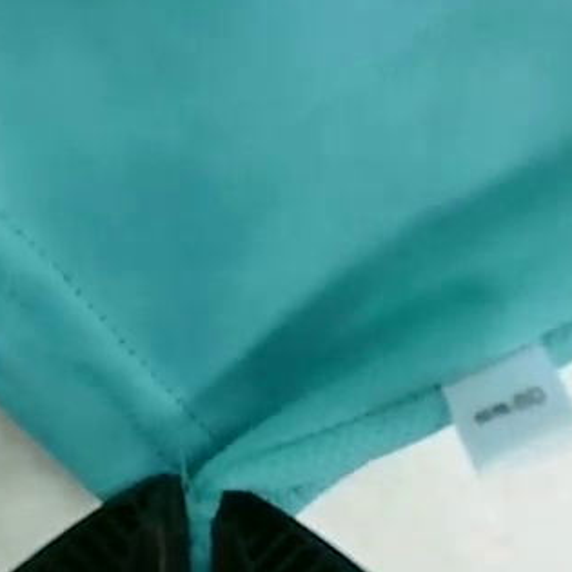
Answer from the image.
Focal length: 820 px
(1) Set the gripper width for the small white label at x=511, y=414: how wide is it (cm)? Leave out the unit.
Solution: 2
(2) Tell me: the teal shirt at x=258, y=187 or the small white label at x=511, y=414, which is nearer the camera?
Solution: teal shirt
